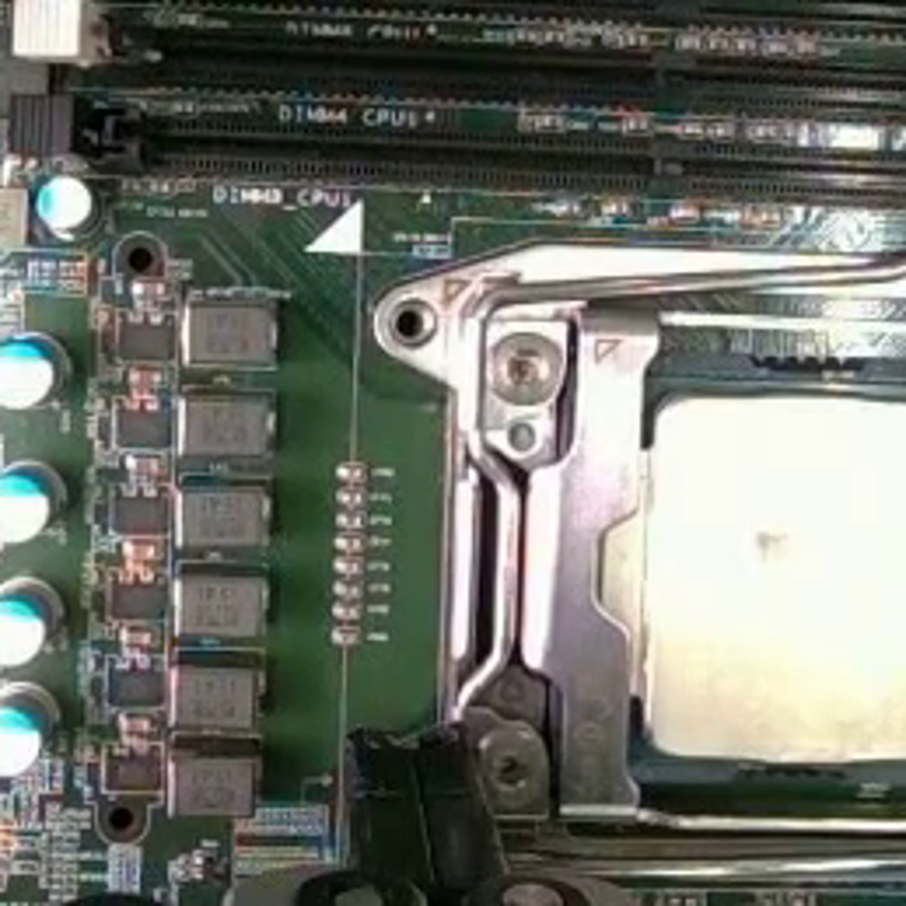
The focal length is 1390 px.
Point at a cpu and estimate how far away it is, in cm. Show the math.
Pixel: (809, 571)
Opposite edges: (790, 393), (790, 764)
Span in pixels = 764 - 393 = 371 px
True span ≈ 4.4 cm
Distance from the camera = focal length * true span / span in pixels = 1390 * 4.4 / 371 = 16.5 cm
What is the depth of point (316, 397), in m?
0.17
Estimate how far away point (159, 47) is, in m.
0.16
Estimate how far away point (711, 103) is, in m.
0.17
